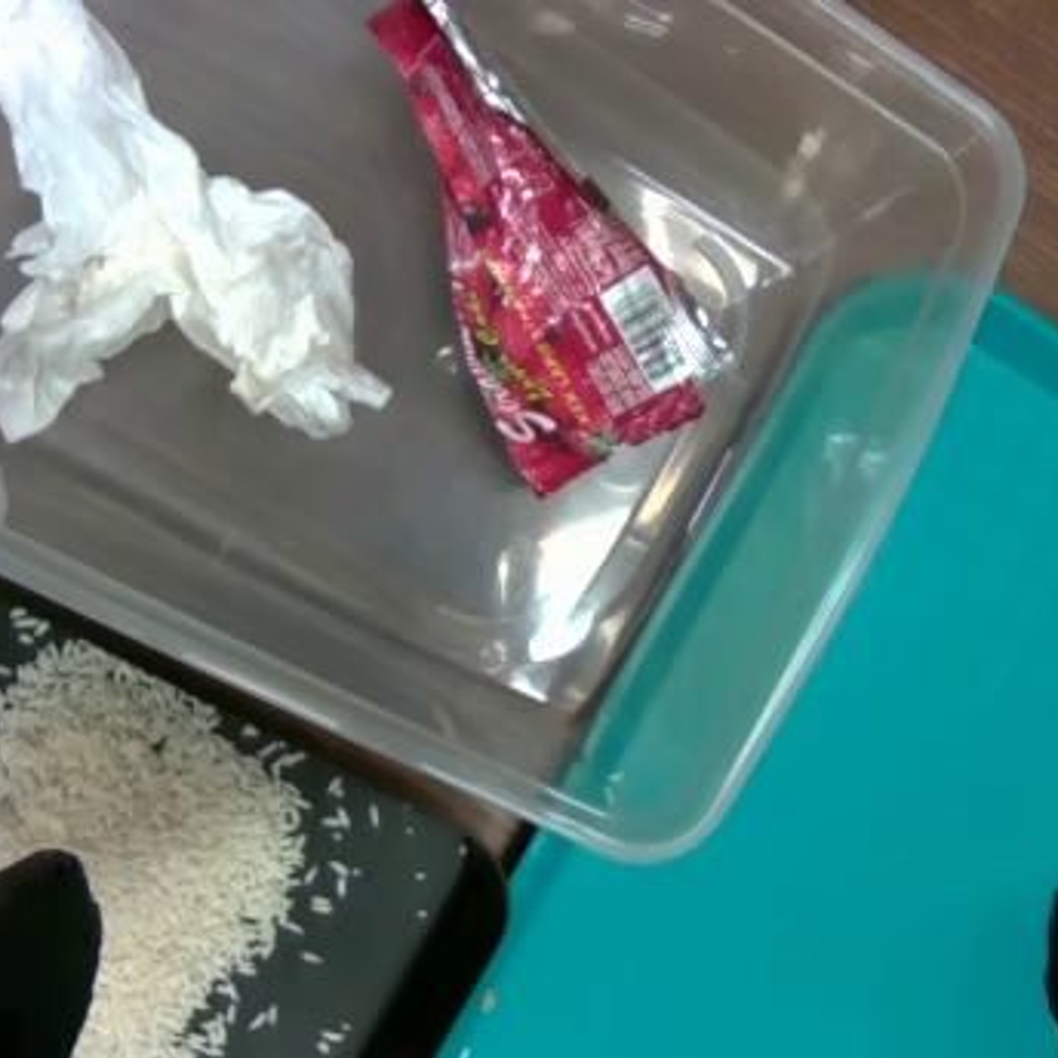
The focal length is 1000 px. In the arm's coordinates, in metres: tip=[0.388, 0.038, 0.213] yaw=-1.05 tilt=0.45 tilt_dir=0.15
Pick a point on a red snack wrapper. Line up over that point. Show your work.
Red snack wrapper: at (592, 355)
Spot straight below the gripper: (453, 637)
Error right in the image ≈ 0.037 m
Error up in the image ≈ 0.083 m
Image right, in the arm's axes = (cos(yaw), sin(yaw)) = (cos(-1.05), sin(-1.05)) = (0.498, -0.867)
Image up, in the arm's axes = (-sin(yaw), cos(yaw)) = (0.867, 0.498)
Move = error right × image right + error up × image up = 0.037 × (0.498, -0.867) + 0.083 × (0.867, 0.498) = (0.090, 0.009) m
Goal = tip + move = (0.388, 0.038) + (0.090, 0.009) = (0.478, 0.047) m
Distance to move = √(0.090² + 0.009²) = 0.090 m
Lined up to begin with (within 0.02 m)? 0.090 ≥ 0.02, so no
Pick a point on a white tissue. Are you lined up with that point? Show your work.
White tissue: at (155, 247)
Spot straight below the gripper: (453, 637)
Error right in the image ≈ -0.076 m
Error up in the image ≈ 0.102 m
Image right, in the arm's axes = (cos(yaw), sin(yaw)) = (cos(-1.05), sin(-1.05)) = (0.498, -0.867)
Image up, in the arm's axes = (-sin(yaw), cos(yaw)) = (0.867, 0.498)
Move = error right × image right + error up × image up = -0.076 × (0.498, -0.867) + 0.102 × (0.867, 0.498) = (0.051, 0.117) m
Goal = tip + move = (0.388, 0.038) + (0.051, 0.117) = (0.439, 0.155) m
Distance to move = √(0.051² + 0.117²) = 0.128 m
Lined up (within 0.02 m)? 0.128 ≥ 0.02, so no
